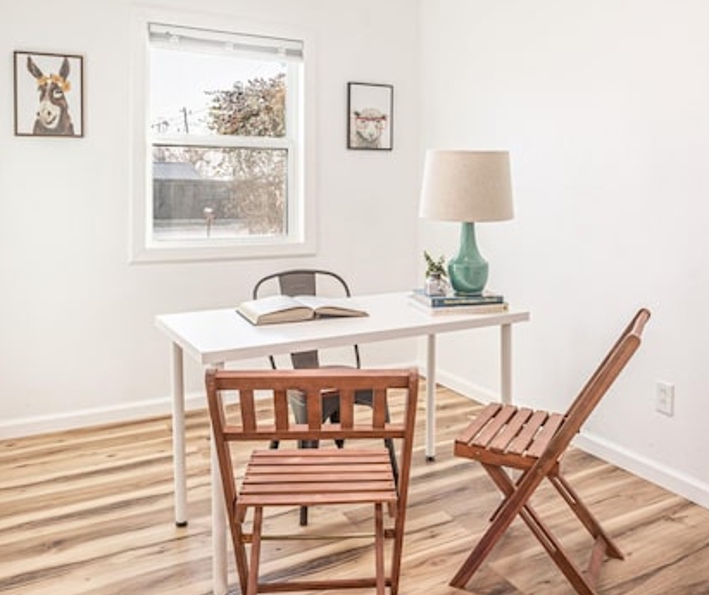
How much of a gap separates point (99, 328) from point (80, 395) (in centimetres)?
34

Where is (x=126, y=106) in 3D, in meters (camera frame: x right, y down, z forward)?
(-1.15, -0.97, 3.52)

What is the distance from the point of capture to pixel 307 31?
12.8ft

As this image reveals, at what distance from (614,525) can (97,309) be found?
101 inches

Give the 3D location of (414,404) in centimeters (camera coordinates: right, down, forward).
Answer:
(14, 25, 167)

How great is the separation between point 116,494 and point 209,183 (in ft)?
5.61

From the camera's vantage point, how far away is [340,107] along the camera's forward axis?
4.05m

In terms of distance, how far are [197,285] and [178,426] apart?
1431 mm

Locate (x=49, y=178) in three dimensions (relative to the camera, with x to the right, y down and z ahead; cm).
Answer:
(-147, -58, 341)

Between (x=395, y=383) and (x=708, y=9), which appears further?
(x=708, y=9)

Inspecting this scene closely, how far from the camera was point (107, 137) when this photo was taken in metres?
3.50

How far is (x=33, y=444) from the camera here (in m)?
3.41

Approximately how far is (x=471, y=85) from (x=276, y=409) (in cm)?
267

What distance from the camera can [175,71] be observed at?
3714 millimetres

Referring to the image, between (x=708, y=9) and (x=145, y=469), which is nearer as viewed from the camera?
(x=708, y=9)

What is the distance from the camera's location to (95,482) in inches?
118

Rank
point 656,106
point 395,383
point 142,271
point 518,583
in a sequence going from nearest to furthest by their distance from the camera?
1. point 395,383
2. point 518,583
3. point 656,106
4. point 142,271

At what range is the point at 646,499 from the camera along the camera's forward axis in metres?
2.76

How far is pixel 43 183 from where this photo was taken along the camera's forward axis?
3.40 metres

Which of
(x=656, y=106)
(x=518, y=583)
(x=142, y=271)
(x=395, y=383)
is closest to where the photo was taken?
(x=395, y=383)

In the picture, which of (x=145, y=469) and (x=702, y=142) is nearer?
(x=702, y=142)

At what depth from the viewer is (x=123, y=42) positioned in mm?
3465

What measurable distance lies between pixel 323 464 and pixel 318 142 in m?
2.46
